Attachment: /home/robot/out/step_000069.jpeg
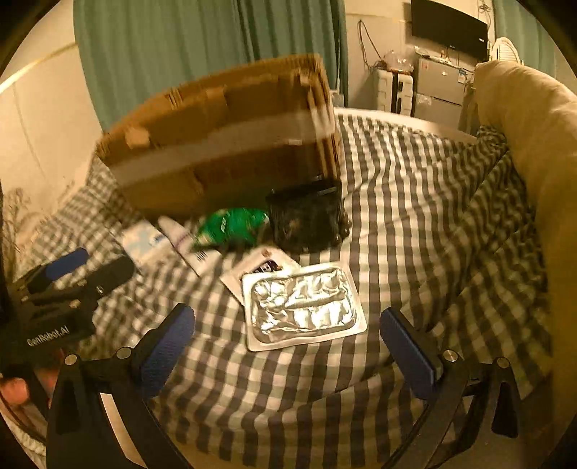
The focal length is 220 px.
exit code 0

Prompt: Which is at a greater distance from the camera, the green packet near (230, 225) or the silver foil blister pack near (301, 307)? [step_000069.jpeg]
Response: The green packet, it's more distant.

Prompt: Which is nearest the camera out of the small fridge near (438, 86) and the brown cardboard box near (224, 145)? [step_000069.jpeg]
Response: The brown cardboard box, by the look of it.

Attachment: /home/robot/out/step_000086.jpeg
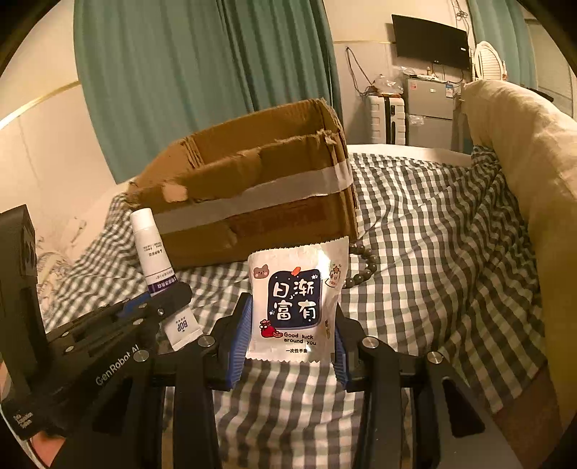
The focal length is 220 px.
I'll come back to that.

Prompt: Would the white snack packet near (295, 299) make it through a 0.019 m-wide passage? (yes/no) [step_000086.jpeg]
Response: No

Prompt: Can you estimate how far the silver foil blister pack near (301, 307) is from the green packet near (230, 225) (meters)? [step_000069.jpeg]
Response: I get 0.10 m.

